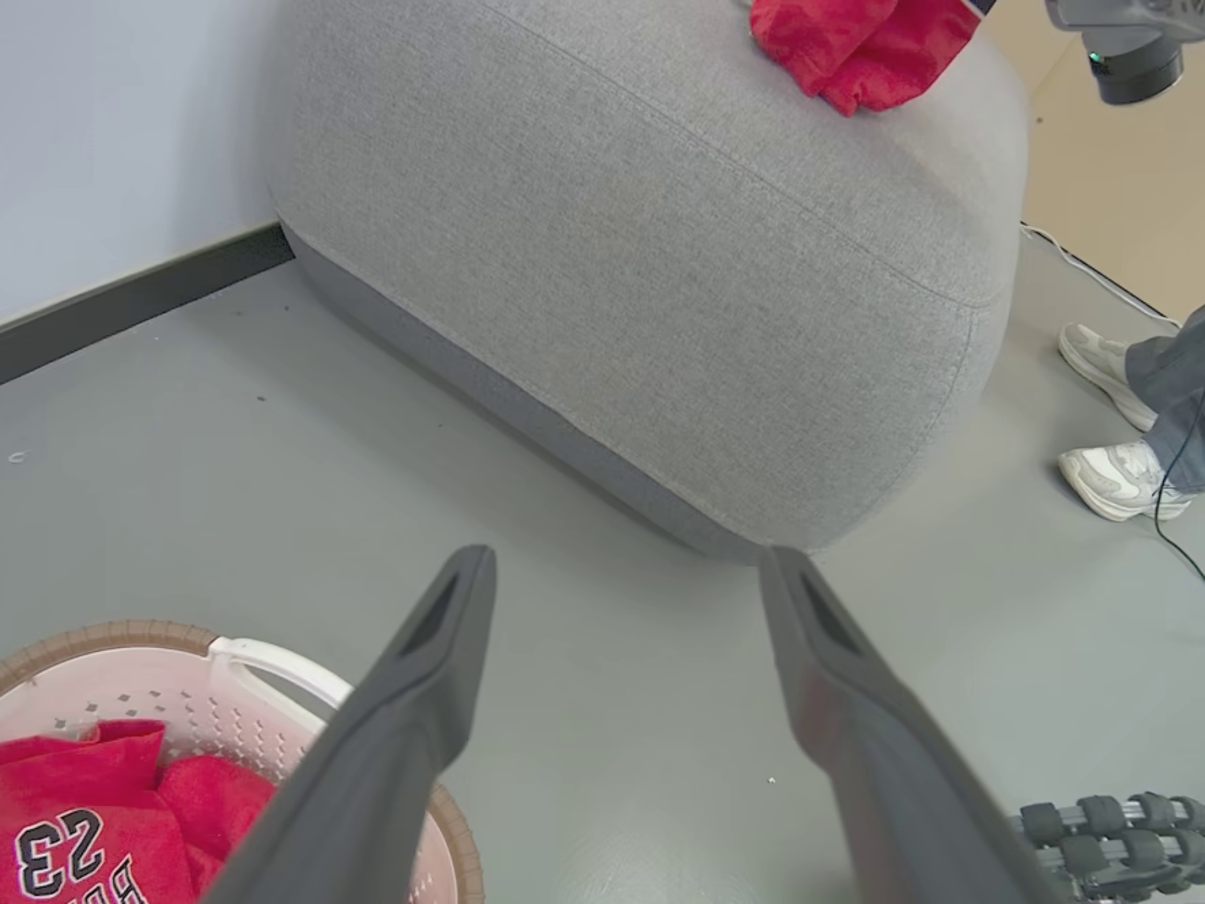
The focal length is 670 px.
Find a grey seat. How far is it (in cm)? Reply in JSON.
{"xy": [655, 245], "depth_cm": 40.4}
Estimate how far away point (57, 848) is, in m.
0.252
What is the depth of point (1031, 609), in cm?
76.0
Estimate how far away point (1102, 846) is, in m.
0.360
